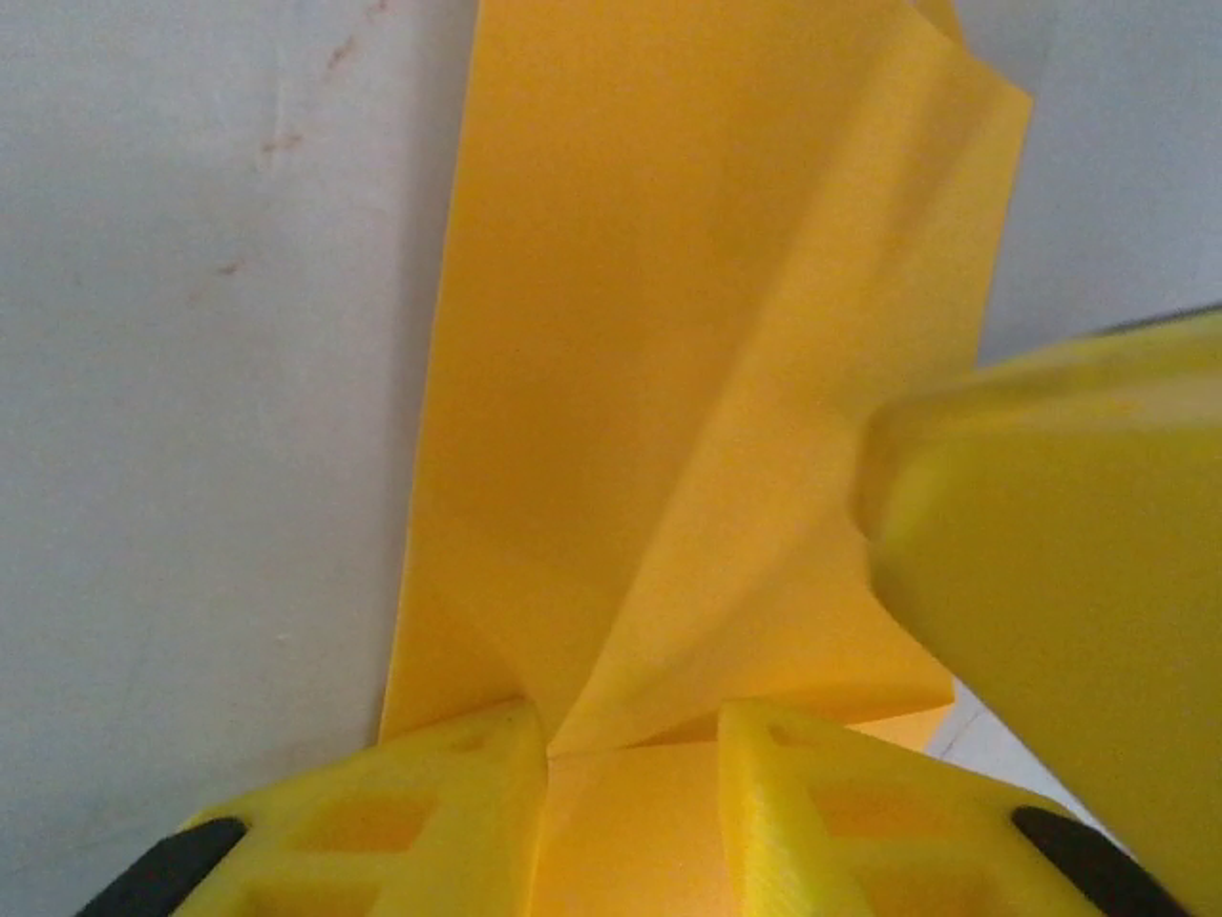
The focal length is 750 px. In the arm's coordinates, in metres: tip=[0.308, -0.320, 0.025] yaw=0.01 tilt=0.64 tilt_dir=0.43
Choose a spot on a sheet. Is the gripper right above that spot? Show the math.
Sheet: pixel (669, 383)
Where the gripper would land: (597, 715)
Gap right in the image: about 0.011 m
Gap up in the image: about 0.043 m
Image right, in the arm's axes = (cos(yaw), sin(yaw)) = (cos(0.01), sin(0.01)) = (1.000, 0.010)
Image up, in the arm's axes = (-sin(yaw), cos(yaw)) = (-0.010, 1.000)
Move = gap right * image right + gap up * image up = 0.011 * (1.000, 0.010) + 0.043 * (-0.010, 1.000) = (0.011, 0.043) m
New position = tip + move = (0.308, -0.320) + (0.011, 0.043) = (0.319, -0.277) m
Length of the move = sqrt(0.011^2 + 0.043^2) = 0.044 m
Lined up (within 0.02 m)? 0.044 >= 0.02, so no
